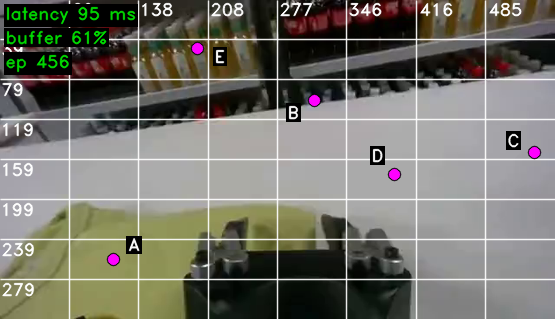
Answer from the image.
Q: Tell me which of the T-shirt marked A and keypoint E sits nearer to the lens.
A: The T-shirt marked A
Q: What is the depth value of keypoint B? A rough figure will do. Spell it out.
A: One hundred eleven centimetres
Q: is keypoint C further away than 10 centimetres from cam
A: Yes
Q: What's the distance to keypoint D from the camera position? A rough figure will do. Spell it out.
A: Thirty centimetres
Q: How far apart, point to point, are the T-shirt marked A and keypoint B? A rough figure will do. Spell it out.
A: Ninety-five centimetres
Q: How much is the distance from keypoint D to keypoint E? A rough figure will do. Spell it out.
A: Eighty-six centimetres
